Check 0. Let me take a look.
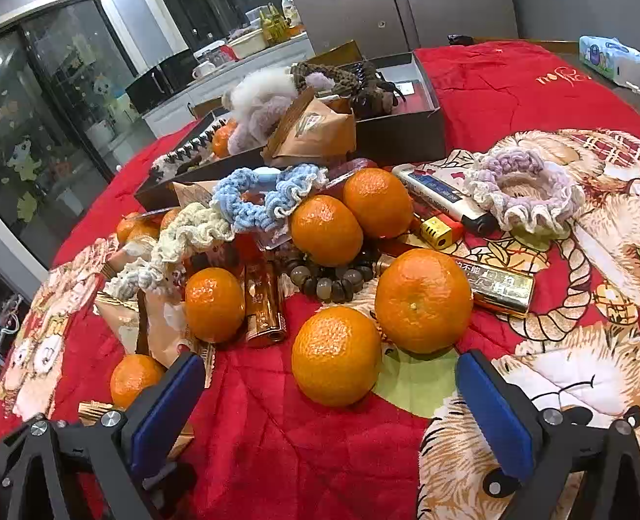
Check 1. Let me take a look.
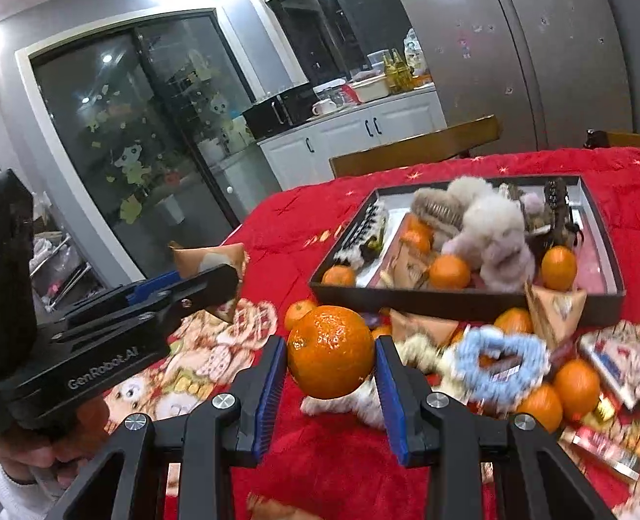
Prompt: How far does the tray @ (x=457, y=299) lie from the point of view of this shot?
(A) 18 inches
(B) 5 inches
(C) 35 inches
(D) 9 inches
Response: (D) 9 inches

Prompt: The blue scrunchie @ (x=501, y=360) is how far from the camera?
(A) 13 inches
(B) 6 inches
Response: (B) 6 inches

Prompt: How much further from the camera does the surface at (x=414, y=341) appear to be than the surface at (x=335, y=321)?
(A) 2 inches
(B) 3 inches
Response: (B) 3 inches

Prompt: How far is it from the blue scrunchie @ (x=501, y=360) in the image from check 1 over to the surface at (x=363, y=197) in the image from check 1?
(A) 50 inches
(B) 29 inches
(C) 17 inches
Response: (C) 17 inches

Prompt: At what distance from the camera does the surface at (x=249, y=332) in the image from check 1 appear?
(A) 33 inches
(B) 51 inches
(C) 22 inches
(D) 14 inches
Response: (D) 14 inches

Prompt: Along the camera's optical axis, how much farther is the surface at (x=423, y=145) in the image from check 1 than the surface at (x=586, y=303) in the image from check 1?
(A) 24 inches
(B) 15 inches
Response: (A) 24 inches

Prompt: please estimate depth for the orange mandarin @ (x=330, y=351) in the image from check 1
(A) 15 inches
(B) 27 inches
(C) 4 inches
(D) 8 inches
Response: (C) 4 inches

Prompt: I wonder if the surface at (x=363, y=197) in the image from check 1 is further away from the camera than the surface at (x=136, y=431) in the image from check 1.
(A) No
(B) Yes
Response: (B) Yes

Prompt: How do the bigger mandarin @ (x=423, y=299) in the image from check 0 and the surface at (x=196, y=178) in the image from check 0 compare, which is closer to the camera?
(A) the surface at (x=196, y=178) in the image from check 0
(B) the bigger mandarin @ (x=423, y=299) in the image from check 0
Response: (B) the bigger mandarin @ (x=423, y=299) in the image from check 0

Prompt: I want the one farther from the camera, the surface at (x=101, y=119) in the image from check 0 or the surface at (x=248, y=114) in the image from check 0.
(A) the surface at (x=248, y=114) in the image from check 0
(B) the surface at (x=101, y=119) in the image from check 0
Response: (B) the surface at (x=101, y=119) in the image from check 0

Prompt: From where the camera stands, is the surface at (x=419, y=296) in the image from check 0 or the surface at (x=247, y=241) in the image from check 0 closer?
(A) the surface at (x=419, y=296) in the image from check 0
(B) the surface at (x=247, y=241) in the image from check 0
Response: (A) the surface at (x=419, y=296) in the image from check 0

